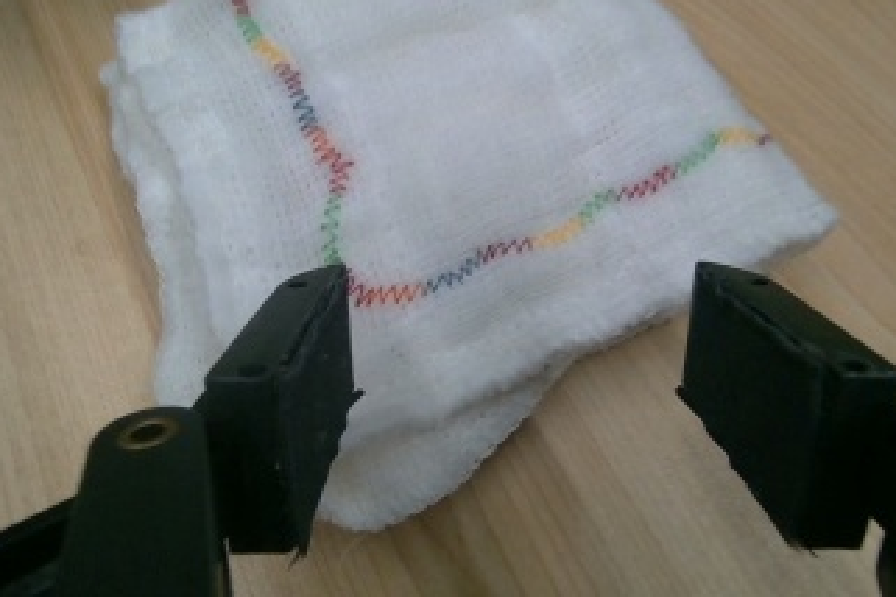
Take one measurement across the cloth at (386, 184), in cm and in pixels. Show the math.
Physical size ≈ 14.2 cm
Endpoints: (162, 339), (654, 1)
Size in pixels = sqrt((654 - 162)^2 + (339 - 1)^2) = 597 px
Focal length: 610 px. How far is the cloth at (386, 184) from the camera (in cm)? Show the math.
Depth = focal length * physical size / size in pixels = 610 * 14.2 / 597 = 14.5 cm
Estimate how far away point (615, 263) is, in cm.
13.3
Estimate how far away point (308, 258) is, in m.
0.13
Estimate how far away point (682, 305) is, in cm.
13.3
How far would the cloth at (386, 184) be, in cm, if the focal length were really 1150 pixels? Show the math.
Depth = focal length * physical size / size in pixels = 1150 * 14.2 / 597 = 27.4 cm
